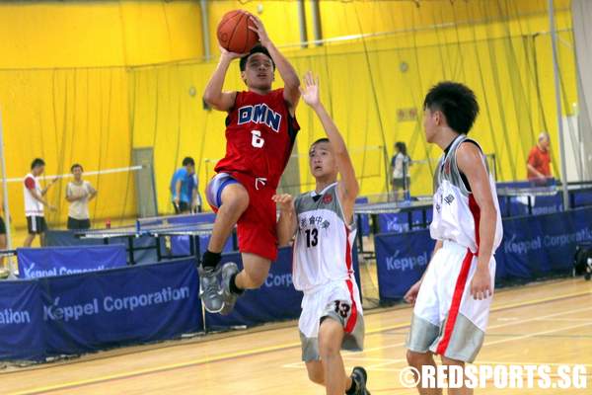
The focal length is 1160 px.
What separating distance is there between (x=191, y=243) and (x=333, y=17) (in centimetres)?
1580

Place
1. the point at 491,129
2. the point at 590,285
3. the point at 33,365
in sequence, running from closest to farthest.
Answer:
1. the point at 33,365
2. the point at 590,285
3. the point at 491,129

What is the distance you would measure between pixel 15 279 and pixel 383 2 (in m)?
12.5

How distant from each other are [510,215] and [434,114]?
15163 millimetres

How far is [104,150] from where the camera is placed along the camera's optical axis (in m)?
26.0

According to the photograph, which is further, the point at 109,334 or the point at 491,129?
the point at 491,129

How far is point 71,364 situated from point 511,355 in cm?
488

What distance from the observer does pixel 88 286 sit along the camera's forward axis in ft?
43.9

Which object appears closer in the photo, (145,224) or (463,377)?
(463,377)

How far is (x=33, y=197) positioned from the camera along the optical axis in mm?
21562

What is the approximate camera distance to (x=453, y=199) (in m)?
6.66

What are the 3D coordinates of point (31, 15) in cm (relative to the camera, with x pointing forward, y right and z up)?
(3247, -742, 510)

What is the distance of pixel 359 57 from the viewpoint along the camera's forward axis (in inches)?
865

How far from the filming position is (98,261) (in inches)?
655

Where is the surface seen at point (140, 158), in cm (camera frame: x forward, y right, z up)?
(2586, -347, 87)

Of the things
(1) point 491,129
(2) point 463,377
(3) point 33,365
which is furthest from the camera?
(1) point 491,129

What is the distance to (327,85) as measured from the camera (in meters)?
21.6

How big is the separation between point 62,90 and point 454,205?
63.1ft

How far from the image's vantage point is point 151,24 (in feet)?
97.0

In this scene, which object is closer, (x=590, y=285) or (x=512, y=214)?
(x=590, y=285)

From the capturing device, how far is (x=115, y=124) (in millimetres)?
25219

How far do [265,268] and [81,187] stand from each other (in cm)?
1458

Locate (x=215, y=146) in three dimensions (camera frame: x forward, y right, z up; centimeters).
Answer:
(2536, -176, 111)
